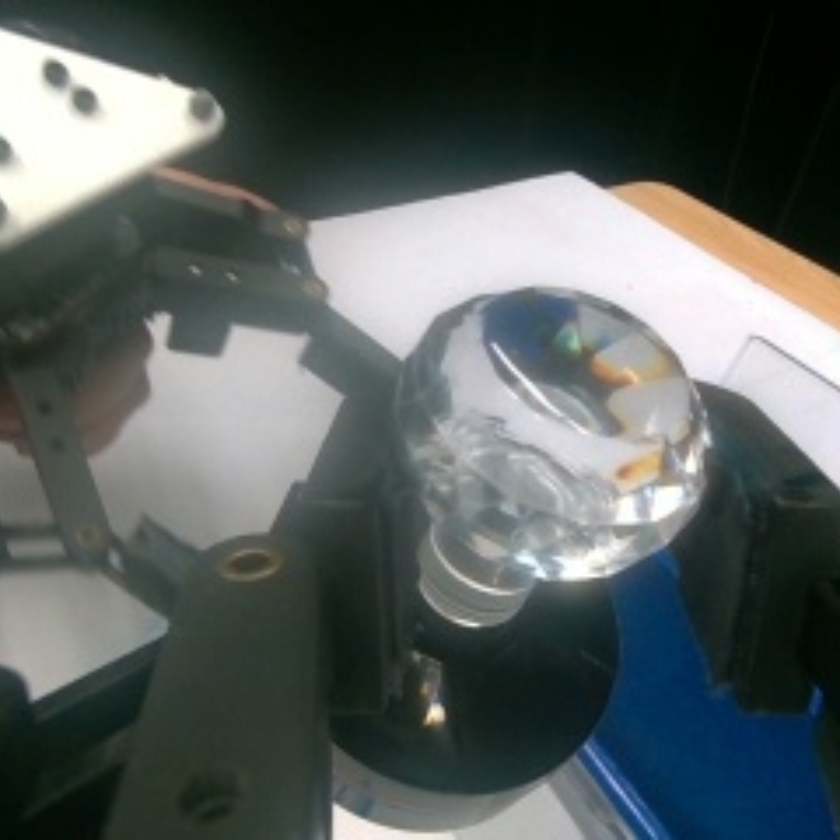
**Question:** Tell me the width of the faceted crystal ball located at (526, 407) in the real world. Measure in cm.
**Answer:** 3.3 cm.

